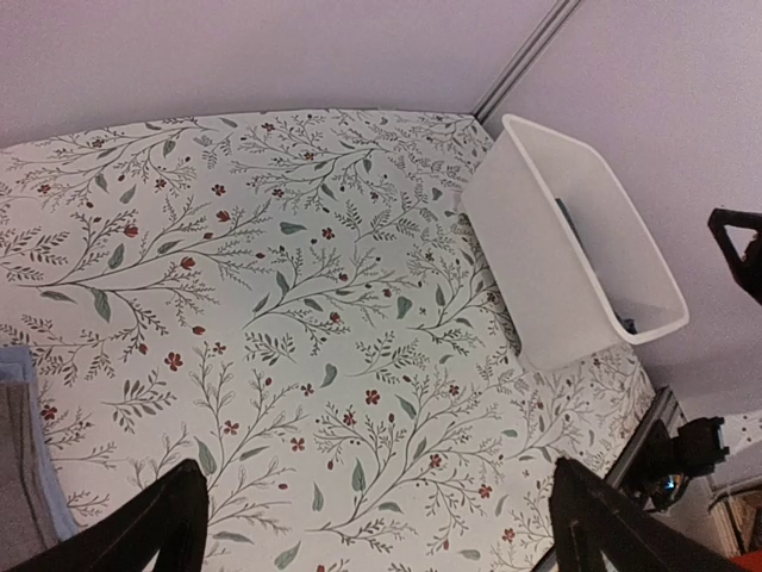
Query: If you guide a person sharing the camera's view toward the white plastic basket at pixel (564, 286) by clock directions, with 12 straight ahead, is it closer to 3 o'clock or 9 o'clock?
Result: 3 o'clock
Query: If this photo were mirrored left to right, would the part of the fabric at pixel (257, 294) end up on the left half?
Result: no
